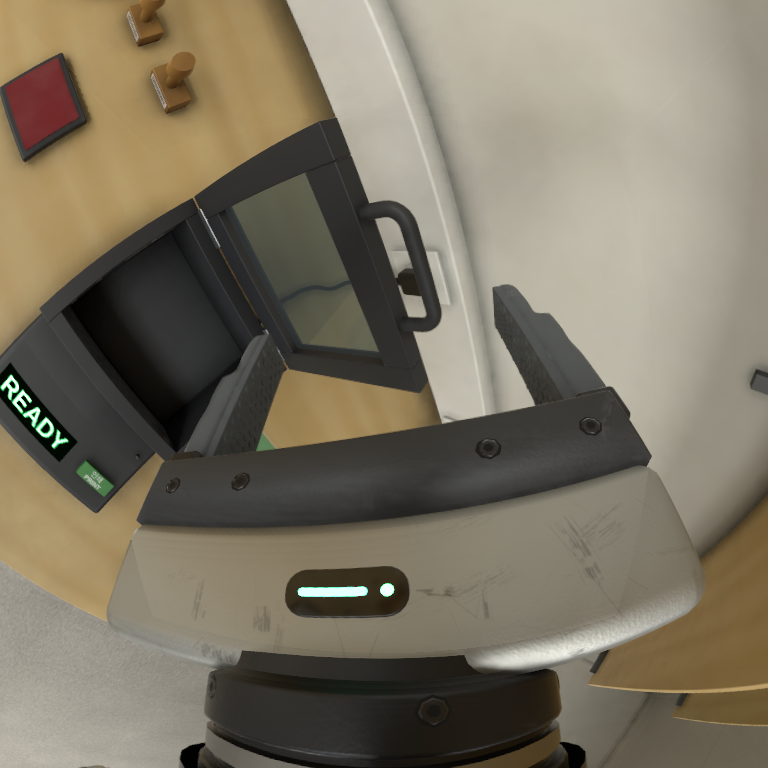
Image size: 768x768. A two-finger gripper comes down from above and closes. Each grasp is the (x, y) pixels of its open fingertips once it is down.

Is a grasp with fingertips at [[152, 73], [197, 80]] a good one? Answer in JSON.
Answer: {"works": true}

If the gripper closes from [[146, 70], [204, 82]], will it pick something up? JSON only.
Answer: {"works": true}

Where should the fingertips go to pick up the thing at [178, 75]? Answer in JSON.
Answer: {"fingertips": [[156, 70], [195, 82]]}

